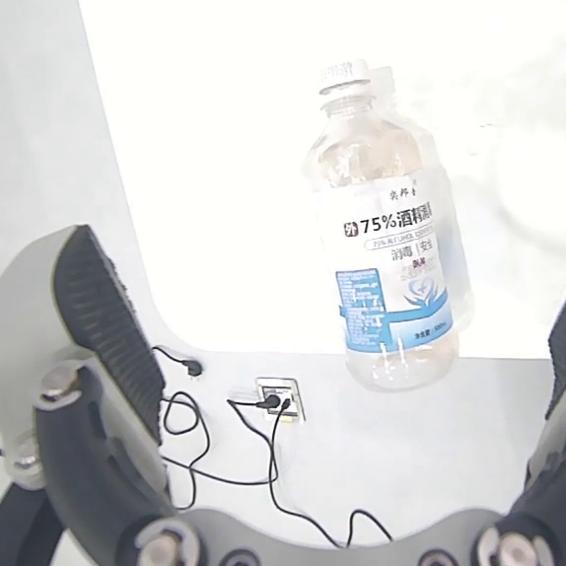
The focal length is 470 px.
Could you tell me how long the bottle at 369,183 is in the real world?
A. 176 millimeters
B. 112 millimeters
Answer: A. 176 millimeters
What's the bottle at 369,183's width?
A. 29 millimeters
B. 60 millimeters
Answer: B. 60 millimeters
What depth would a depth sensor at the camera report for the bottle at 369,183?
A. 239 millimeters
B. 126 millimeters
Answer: A. 239 millimeters
